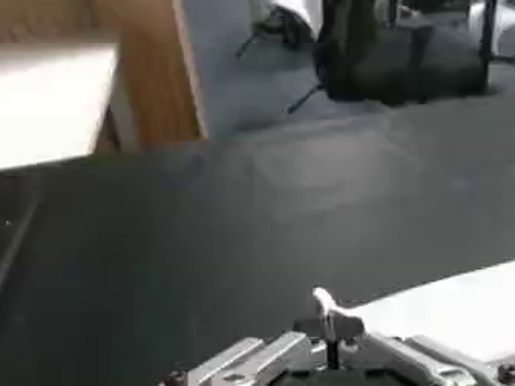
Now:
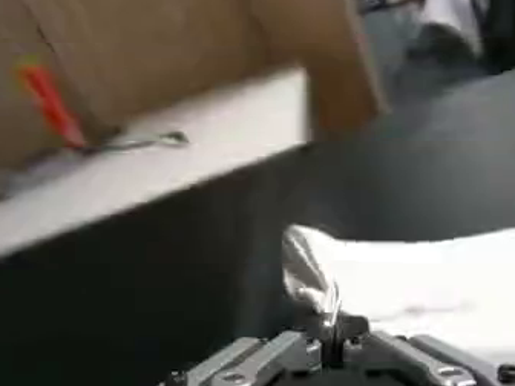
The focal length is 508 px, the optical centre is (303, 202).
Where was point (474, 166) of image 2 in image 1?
[227, 231]
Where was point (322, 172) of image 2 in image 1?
[85, 200]
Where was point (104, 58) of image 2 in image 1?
out of view
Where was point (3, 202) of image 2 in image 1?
out of view
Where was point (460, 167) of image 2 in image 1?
[214, 230]
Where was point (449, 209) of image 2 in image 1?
[188, 280]
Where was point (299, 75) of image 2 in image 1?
[111, 51]
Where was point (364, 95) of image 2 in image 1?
[178, 87]
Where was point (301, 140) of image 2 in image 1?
[82, 144]
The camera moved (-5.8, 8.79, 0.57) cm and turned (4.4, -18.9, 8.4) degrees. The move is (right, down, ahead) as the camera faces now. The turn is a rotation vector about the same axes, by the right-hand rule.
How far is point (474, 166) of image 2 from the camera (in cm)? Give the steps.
Match in image 1: (227, 231)
Lens distortion: small
With the camera's turn undone = (227, 231) rotated by (-4.4, 18.9, -8.4) degrees = (404, 269)
Shift in y = 269 - 166 = 103 px
Pixels from centre = 269 - 202 = 67 px
Depth = (focal length * move down - pixels from centre * move ahead) / shift = (508 * 8.79 - 67 * 0.57) / 103 = (4465.32 - 38.19) / 103 = 4427.13 / 103 = 43.0 cm
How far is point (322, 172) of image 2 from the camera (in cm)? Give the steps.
Match in image 1: (85, 200)
Lens distortion: small
With the camera's turn undone = (85, 200) rotated by (-4.4, 18.9, -8.4) degrees = (268, 256)
Shift in y = 256 - 172 = 84 px
Pixels from centre = 256 - 202 = 54 px
Depth = (focal length * move down - pixels from centre * move ahead) / shift = (508 * 8.79 - 54 * 0.57) / 84 = (4465.32 - 30.78) / 84 = 4434.54 / 84 = 52.8 cm
